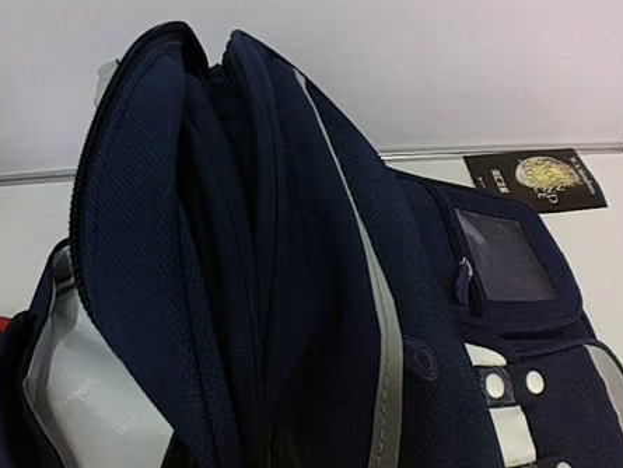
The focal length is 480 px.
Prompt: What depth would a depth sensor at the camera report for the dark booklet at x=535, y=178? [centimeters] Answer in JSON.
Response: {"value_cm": 53.3}

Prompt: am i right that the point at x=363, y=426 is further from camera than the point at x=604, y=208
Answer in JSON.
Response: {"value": false}

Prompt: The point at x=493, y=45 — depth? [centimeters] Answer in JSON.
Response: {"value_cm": 50.6}

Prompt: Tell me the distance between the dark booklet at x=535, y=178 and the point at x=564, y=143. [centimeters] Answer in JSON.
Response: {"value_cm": 12.0}

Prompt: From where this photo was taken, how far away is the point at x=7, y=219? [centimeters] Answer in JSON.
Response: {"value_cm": 59.0}

